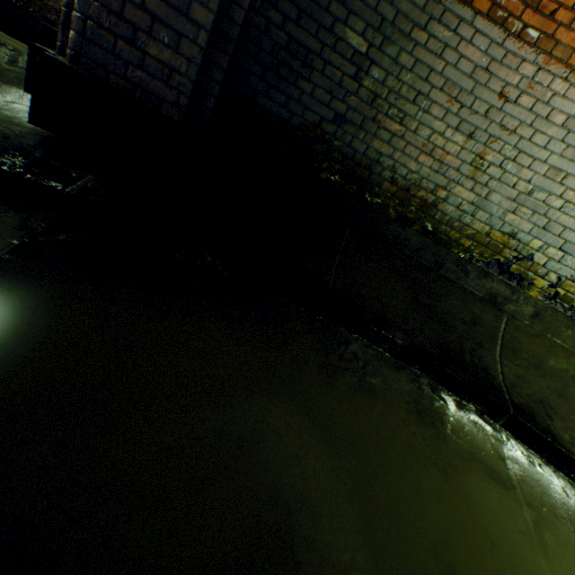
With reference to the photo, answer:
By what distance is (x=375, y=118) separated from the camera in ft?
8.70

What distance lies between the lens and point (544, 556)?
1.00m

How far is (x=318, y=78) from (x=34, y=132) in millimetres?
2128

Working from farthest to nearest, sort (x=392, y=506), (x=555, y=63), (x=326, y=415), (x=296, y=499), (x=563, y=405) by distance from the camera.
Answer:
(x=555, y=63) > (x=563, y=405) > (x=326, y=415) > (x=392, y=506) > (x=296, y=499)

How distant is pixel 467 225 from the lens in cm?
286

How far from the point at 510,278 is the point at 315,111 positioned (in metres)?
2.47

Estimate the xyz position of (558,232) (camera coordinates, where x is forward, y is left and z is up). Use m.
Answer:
(2.62, -2.47, 0.50)

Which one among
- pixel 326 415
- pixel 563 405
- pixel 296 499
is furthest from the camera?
pixel 563 405

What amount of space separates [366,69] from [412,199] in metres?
1.22

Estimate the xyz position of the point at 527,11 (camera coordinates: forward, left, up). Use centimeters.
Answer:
(228, -191, 219)

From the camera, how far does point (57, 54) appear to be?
1.85 meters

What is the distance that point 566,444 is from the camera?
162 centimetres

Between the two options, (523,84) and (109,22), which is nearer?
(109,22)

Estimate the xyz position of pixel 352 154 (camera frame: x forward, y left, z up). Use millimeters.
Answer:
(2781, -630, 1282)

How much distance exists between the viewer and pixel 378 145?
2.73 metres

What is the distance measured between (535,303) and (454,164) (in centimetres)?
150

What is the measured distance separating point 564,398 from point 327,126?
2.91 meters

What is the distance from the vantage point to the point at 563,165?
8.24 ft

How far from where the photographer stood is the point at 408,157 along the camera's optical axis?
276 cm

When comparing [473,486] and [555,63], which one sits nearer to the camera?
[473,486]

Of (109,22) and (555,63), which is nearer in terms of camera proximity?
(109,22)

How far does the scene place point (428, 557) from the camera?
2.62 ft

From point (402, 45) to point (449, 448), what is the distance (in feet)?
9.84
